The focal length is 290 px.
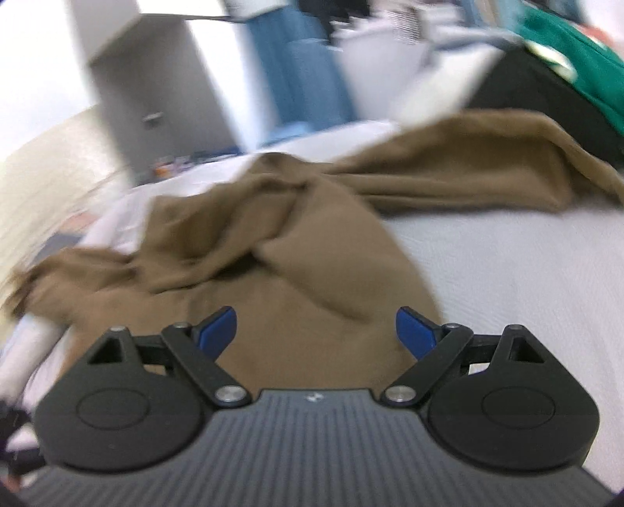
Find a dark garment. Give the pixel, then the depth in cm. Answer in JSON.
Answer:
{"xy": [527, 86], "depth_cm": 35.0}

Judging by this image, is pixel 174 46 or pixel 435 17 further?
pixel 435 17

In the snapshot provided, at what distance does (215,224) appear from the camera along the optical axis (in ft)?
1.194

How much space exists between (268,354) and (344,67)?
2.456 metres

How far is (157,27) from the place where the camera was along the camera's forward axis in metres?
0.999

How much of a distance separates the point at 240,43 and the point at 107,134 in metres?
1.346

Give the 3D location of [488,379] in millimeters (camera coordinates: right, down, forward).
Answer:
(41, 32, 55)

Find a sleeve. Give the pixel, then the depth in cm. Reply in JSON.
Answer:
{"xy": [468, 172], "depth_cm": 36.2}

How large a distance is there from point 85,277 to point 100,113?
1136mm

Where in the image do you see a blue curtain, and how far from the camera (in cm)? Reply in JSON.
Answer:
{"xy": [304, 66], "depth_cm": 148.0}

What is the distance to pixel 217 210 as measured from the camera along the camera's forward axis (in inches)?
14.18

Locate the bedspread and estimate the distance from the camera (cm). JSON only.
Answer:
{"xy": [527, 265], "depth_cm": 24.6}

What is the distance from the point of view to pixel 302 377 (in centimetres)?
21.8

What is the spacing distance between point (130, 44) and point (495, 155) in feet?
5.558

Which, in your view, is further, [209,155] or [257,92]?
[257,92]

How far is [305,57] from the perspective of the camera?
1.460 metres

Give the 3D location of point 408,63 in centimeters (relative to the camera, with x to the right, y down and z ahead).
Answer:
(77.7, -156.3, 206.7)

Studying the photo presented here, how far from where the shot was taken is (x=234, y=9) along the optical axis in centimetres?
168.1

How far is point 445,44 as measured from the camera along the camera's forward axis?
1.511 feet

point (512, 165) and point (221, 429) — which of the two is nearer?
point (221, 429)

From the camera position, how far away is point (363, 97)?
2268mm
